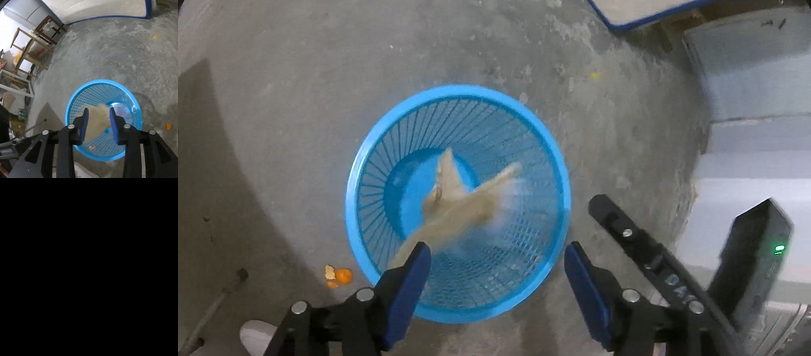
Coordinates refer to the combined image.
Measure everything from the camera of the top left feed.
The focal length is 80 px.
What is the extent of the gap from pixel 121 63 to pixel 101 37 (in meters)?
0.33

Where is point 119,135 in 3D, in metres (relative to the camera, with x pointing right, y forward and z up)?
(0.028, 0.068, -0.045)

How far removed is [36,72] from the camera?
3.923 ft

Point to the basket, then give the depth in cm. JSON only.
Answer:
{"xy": [122, 112], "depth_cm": 35.3}

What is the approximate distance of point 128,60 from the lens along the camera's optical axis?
0.42 metres

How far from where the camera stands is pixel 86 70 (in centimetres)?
57.0

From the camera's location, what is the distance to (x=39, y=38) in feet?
2.79

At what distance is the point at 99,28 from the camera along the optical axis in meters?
0.65

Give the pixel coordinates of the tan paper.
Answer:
(98, 116)

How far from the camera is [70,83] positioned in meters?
0.63

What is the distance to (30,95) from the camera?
3.133 feet

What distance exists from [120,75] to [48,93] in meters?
0.69

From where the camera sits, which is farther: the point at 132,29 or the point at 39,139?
the point at 132,29

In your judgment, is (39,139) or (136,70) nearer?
(39,139)

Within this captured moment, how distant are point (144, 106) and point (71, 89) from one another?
18.87 inches

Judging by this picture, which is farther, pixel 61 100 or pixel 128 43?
pixel 61 100

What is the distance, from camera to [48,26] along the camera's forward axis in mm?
817

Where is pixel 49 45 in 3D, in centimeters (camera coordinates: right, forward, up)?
(-69.1, 120.3, 73.5)

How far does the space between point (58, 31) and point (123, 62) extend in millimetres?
1341
